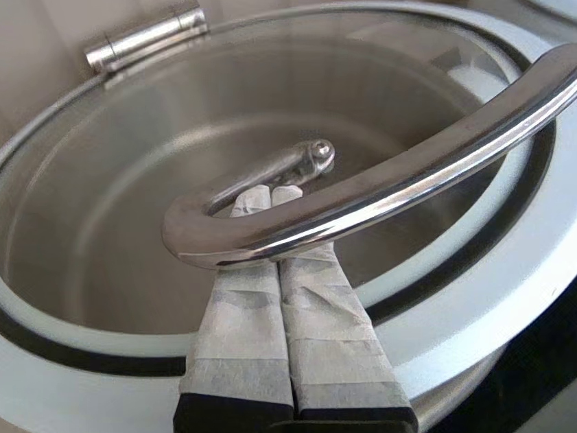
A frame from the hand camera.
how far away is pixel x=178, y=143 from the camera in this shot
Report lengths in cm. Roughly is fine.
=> Approximately 41 centimeters.
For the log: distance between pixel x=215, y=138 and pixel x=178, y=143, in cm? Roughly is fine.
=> Approximately 3 centimeters.
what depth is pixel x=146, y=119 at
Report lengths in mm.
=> Approximately 388 millimeters.
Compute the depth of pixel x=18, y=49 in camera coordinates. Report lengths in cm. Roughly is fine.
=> Approximately 36 centimeters.
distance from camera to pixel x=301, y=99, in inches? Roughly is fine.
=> Approximately 15 inches.
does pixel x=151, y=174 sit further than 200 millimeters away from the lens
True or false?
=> True.
